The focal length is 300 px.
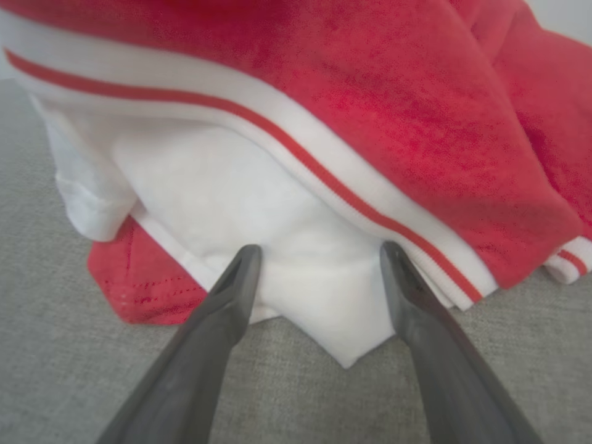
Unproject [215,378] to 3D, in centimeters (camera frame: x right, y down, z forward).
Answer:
(-2.0, 3.8, 7.3)

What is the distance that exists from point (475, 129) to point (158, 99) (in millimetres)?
86

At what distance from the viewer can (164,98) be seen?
0.09 metres

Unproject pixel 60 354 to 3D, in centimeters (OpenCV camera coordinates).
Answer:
(-8.6, 4.8, 11.4)

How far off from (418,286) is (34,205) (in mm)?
203

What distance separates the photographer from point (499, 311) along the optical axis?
92mm

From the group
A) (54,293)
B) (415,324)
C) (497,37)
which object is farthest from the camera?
(54,293)

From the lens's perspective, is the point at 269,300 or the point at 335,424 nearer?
the point at 335,424

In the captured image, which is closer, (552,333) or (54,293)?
(552,333)

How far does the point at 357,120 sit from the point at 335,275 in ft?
0.17

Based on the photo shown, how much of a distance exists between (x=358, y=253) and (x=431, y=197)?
0.03m

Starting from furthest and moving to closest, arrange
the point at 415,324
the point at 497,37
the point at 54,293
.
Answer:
the point at 54,293, the point at 497,37, the point at 415,324

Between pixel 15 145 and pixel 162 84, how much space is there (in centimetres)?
22.0

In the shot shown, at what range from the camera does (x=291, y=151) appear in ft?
0.30

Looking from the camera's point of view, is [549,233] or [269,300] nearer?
[549,233]

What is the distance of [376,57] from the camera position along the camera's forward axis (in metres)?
0.08

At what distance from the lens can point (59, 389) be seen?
10.5cm

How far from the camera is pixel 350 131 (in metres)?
0.09

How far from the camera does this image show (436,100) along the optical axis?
0.251 ft

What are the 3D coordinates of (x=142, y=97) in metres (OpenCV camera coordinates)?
(-0.041, -0.034, 0.089)

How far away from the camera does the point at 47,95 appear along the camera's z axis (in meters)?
0.08

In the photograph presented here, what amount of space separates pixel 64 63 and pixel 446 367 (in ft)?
0.38

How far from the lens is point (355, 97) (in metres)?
0.08
